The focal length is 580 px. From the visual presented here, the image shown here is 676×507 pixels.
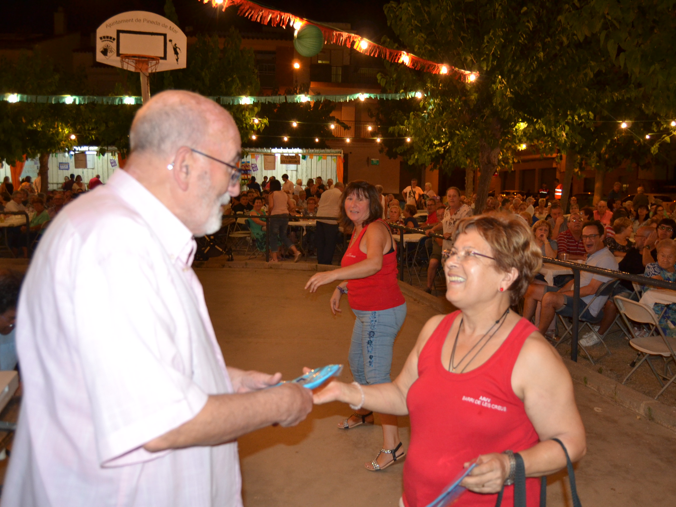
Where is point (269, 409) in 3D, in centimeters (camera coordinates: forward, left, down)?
(151, 18, 41)

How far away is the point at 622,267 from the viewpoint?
7672 mm

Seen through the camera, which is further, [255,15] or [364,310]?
[255,15]

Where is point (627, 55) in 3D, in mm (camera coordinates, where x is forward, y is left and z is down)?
(7682, -3894, -2663)

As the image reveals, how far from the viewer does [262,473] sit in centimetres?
400

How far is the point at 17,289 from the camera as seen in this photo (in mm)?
3427

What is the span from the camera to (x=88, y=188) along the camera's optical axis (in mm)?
22524

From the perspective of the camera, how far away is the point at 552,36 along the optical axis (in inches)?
501

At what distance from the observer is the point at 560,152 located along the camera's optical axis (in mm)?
17380

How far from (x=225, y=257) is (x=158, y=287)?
41.7 feet

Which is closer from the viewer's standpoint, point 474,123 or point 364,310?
point 364,310

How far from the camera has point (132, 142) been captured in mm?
1593

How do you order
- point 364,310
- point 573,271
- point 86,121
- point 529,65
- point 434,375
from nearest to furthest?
point 434,375, point 364,310, point 573,271, point 529,65, point 86,121

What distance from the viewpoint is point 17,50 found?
34.7 m

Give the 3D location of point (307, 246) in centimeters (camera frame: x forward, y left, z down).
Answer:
(1540, 82, -20)

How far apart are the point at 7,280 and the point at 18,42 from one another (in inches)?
1520

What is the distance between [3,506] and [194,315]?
720 mm

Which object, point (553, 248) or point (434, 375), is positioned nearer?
point (434, 375)

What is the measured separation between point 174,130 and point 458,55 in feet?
42.2

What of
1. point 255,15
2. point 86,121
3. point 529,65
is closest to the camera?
point 255,15

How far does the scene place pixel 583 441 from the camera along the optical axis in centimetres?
191

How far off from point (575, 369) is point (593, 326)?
5.03 ft

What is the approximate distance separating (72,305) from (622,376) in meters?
6.08
